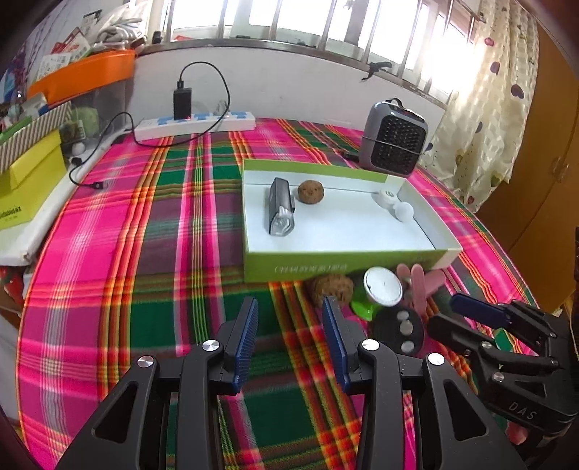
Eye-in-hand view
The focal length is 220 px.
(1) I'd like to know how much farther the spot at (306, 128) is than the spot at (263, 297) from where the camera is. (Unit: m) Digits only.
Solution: 0.33
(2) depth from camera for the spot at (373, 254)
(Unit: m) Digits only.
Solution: 0.17
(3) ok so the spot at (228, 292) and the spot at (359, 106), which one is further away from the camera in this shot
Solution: spot at (359, 106)
